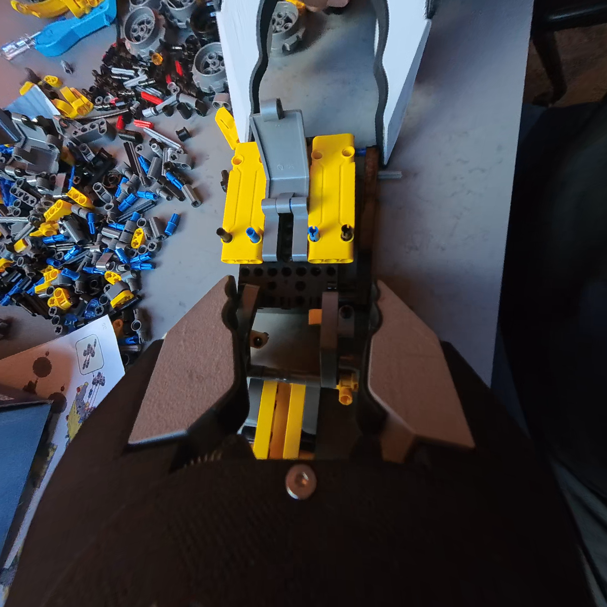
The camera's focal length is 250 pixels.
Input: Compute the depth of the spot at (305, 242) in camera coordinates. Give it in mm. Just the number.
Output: 130
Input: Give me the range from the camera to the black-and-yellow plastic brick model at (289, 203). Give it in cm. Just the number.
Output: 12.7
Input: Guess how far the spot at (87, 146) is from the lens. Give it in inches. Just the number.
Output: 8.0
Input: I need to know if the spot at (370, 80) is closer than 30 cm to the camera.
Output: Yes
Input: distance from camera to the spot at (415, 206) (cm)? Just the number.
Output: 16.2
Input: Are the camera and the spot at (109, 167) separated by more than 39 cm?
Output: No
